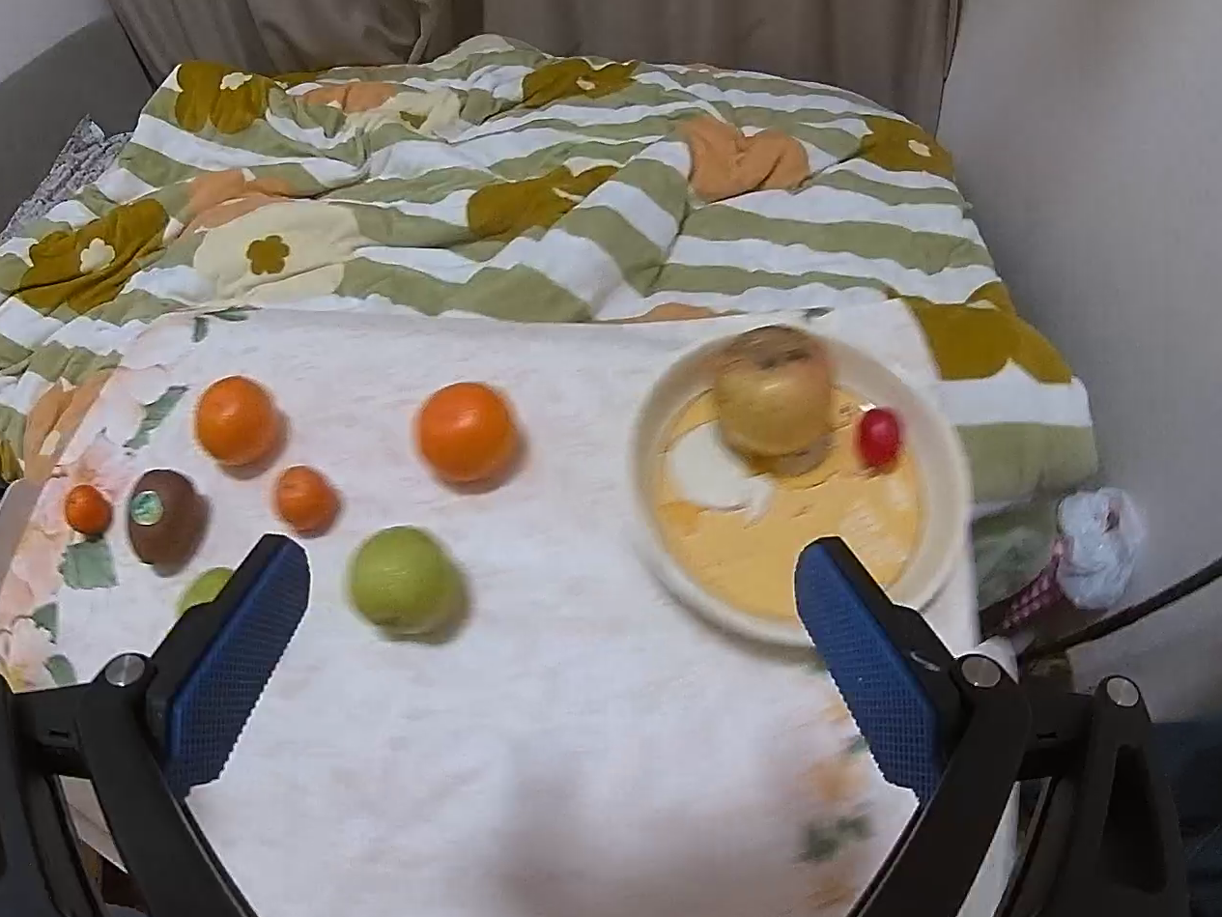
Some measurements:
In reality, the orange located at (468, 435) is 2.2 in wide.
